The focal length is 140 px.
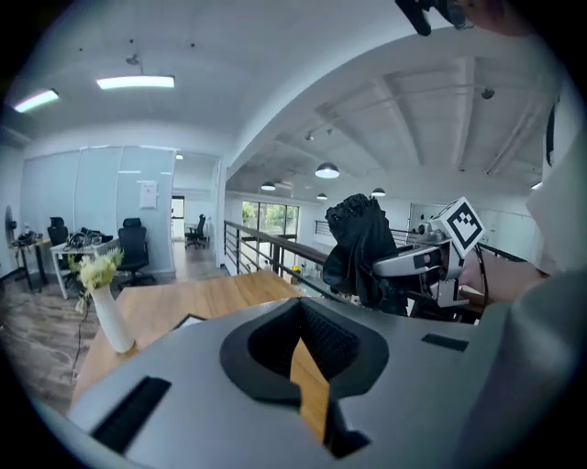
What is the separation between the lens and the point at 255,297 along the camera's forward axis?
26.70 inches

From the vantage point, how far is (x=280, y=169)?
603.7 centimetres

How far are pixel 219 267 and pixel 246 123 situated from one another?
116.11 inches

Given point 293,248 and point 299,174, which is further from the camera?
point 299,174

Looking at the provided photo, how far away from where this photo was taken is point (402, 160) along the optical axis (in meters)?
4.207

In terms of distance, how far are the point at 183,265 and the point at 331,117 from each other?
5.039 m

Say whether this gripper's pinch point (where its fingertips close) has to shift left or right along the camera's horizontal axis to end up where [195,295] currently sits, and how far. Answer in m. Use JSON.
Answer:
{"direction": "left", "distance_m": 0.533}

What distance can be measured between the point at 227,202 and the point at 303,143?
3.875 metres

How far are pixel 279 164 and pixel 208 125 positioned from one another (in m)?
3.603

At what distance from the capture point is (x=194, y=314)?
1.516 feet

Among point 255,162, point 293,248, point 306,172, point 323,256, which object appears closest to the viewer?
point 323,256

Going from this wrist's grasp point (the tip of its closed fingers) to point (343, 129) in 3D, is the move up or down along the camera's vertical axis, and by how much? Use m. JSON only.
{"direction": "up", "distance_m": 2.911}

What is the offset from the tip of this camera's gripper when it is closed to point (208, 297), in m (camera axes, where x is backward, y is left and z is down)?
(-0.500, 0.455, 0.284)

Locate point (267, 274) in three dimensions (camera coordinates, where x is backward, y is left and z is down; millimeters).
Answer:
(-964, 199, 304)

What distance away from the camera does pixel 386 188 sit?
557.2cm

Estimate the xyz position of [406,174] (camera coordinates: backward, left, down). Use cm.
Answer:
(-481.3, -491.3, -255.5)

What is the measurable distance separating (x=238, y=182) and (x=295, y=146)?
293.9 cm

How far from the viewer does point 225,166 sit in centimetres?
259.8

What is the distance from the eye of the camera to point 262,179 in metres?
6.123

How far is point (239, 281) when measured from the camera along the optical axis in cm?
81.9

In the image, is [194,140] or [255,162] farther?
[255,162]

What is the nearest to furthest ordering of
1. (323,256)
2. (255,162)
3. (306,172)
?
(323,256) → (255,162) → (306,172)

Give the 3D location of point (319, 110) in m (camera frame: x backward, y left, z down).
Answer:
(-2.518, -0.567, -2.802)

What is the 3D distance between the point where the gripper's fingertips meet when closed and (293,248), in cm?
89.9

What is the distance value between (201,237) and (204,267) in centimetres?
201.6

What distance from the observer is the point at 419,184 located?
451.0 centimetres

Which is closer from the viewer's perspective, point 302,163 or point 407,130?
point 407,130
